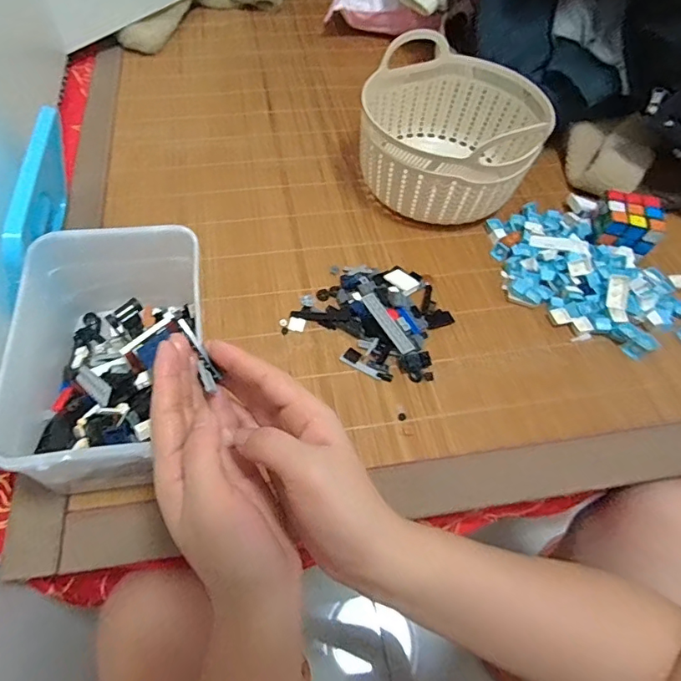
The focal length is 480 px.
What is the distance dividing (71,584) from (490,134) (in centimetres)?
72.5

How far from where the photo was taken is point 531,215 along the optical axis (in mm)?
649

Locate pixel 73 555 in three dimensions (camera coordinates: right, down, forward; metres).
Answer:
(-0.223, 0.177, 0.402)

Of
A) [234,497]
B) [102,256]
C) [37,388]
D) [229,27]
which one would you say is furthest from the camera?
[229,27]

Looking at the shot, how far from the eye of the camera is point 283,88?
757 mm

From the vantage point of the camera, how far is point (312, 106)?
74.6 centimetres

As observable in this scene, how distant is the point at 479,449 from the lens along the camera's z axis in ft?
1.577

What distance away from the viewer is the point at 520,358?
1.773 ft

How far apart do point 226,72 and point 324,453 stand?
29.53 inches

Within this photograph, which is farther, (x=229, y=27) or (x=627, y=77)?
(x=229, y=27)

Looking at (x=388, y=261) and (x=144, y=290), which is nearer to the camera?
(x=144, y=290)

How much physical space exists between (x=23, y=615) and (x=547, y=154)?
821 millimetres

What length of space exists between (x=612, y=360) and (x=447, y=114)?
403mm

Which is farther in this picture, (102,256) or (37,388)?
(102,256)

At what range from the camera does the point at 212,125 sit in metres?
0.693

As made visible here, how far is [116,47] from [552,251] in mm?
790

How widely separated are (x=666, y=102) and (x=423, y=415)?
0.499 m

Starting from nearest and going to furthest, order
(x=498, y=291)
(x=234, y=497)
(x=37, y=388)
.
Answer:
(x=234, y=497), (x=37, y=388), (x=498, y=291)

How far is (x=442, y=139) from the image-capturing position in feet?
2.350

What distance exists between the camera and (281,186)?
64.4 centimetres

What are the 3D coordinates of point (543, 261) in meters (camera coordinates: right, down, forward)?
(0.243, -0.097, 0.601)

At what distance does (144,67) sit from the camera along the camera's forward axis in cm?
75.8

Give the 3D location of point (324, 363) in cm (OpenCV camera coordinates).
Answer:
(-1.9, 2.3, 51.3)
